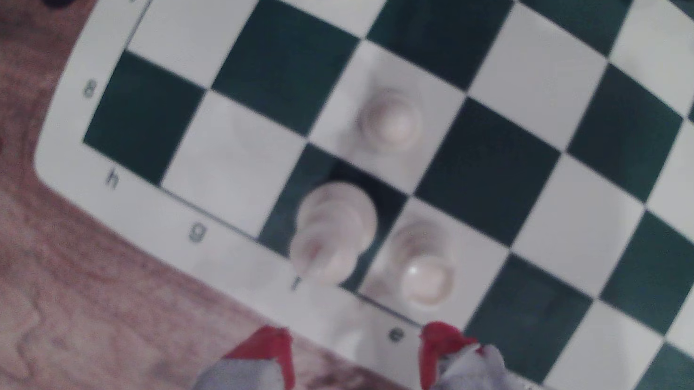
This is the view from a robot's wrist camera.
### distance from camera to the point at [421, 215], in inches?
The point at [421, 215] sits about 7.2in away.

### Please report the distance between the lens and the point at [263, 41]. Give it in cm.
The camera is 17.7cm from the point at [263, 41].

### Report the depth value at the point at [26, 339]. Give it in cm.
Depth: 20.0cm.

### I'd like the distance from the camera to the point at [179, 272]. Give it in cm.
19.1cm from the camera.

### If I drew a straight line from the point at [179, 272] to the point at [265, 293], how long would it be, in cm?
The distance is about 3.1cm.

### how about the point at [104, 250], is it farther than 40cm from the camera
nope

